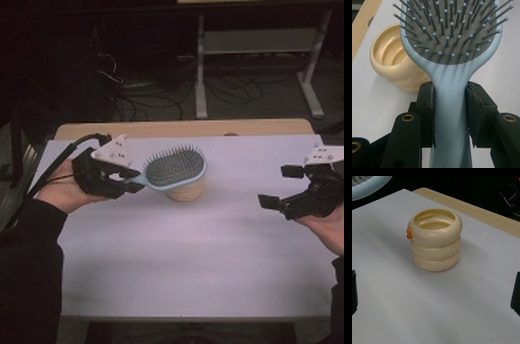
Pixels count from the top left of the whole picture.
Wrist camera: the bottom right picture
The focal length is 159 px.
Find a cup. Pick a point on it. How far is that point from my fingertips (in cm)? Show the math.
Where the fingertips would meet: at (430, 272), depth ≈ 11.2 cm
Cup: at (435, 241), depth ≈ 26.9 cm
Forward = object depth - fingertip depth = 26.9 - 11.2 = 15.7 cm
Right of the fingertips ≈ 2.1 cm
Down from the fingertips ≈ -4.4 cm
Total distance = √(forward² + right² + down²) = √(15.7² + 2.1² + (-4.4)²) = 16.4 cm
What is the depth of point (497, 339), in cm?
22.8
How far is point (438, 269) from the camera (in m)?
0.318
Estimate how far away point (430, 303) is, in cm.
28.2
